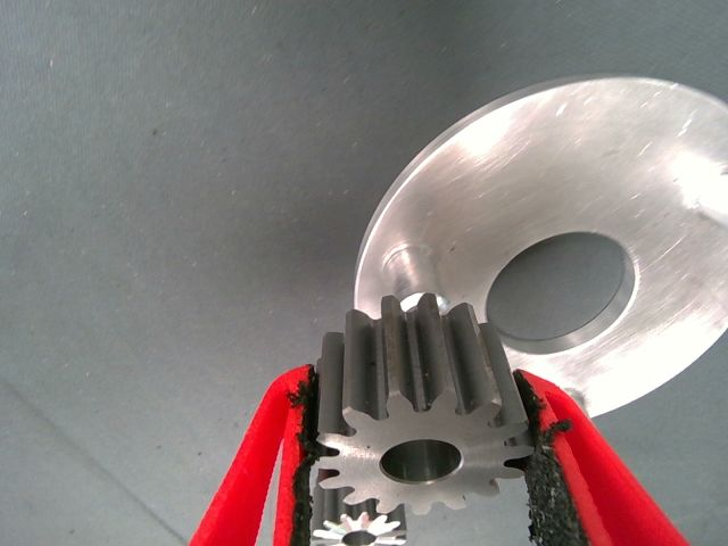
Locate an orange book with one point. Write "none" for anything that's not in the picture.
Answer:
none
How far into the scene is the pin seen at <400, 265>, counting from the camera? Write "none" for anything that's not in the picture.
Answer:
The pin seen at <400, 265> sits about 13.3 cm away.
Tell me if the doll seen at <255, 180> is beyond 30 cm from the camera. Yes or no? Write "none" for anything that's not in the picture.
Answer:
none
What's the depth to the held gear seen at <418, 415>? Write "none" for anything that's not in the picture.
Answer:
Depth: 7.5 cm.
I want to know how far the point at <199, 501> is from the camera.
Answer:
20.8 cm from the camera.
